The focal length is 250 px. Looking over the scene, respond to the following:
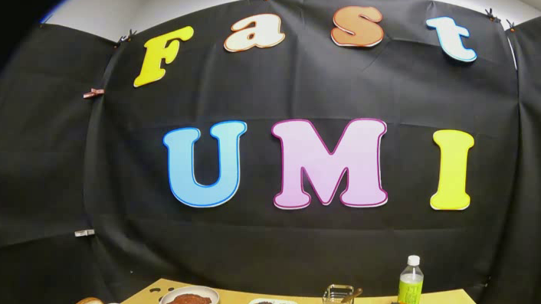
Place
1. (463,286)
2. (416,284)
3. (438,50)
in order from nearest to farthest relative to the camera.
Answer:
1. (416,284)
2. (463,286)
3. (438,50)

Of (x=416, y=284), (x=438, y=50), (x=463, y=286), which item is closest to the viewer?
(x=416, y=284)

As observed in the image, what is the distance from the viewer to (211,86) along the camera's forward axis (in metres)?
0.92

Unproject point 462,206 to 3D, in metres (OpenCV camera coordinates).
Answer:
(0.633, 0.181, 0.640)

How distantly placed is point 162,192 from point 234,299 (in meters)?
0.53

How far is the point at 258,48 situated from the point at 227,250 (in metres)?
0.85

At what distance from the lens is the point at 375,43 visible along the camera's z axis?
0.81 m

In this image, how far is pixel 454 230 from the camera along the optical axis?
2.084 ft

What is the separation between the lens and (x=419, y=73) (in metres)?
0.75

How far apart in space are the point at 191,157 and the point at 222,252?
0.40 metres

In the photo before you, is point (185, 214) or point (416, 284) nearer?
point (416, 284)

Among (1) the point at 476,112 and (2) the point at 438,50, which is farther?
(2) the point at 438,50

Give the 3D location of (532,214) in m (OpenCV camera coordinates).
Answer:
(0.914, 0.189, 0.497)

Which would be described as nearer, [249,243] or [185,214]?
[249,243]

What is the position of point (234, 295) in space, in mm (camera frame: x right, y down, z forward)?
(-147, 522, 695)

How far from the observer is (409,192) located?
69.1 centimetres

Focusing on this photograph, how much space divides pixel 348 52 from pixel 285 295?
1.00 m

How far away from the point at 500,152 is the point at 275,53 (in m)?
0.93

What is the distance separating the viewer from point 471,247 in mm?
608

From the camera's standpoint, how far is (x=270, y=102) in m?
0.85

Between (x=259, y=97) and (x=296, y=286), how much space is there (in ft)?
2.45

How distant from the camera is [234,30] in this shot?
0.96 metres

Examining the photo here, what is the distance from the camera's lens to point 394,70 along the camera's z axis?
773 mm
